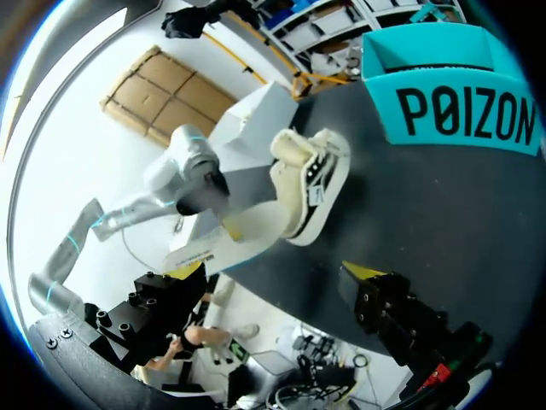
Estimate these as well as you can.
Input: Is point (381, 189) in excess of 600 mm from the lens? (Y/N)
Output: N.
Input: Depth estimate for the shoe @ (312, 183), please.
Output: I'd estimate 302 mm.
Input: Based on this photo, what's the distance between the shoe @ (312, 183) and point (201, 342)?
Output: Straight line: 1369 mm.
